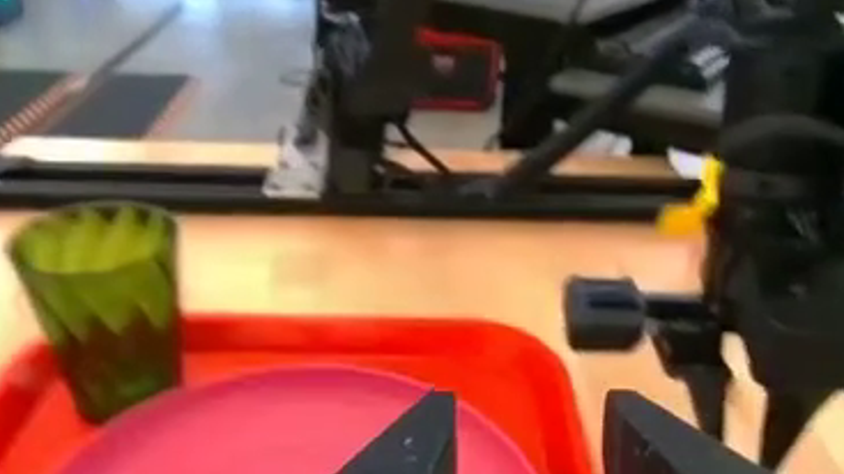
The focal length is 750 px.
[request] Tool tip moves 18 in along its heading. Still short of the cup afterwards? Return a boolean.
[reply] false
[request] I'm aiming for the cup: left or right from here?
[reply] left
